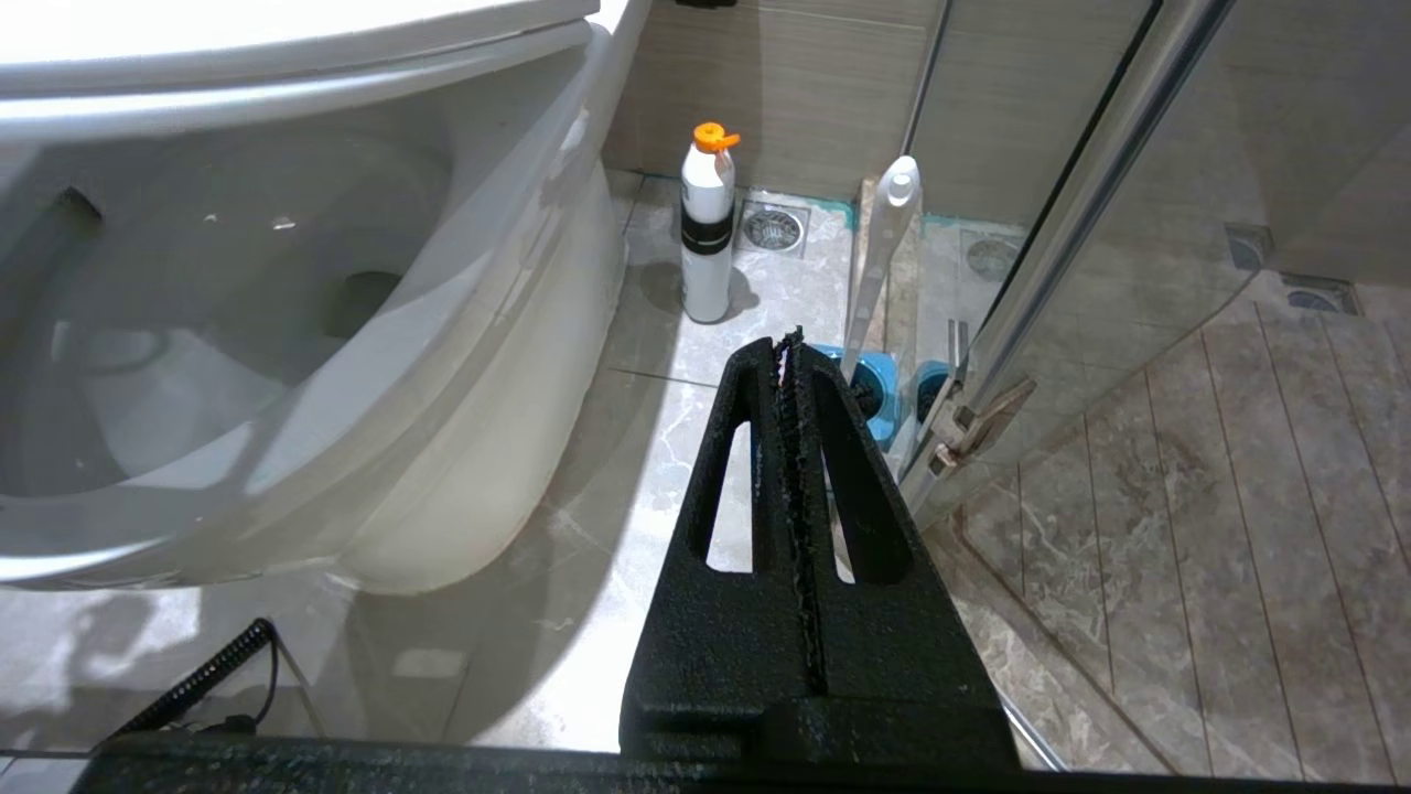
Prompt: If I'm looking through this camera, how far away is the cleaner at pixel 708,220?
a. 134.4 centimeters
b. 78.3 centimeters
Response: b

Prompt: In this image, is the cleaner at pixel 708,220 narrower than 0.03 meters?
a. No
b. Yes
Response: a

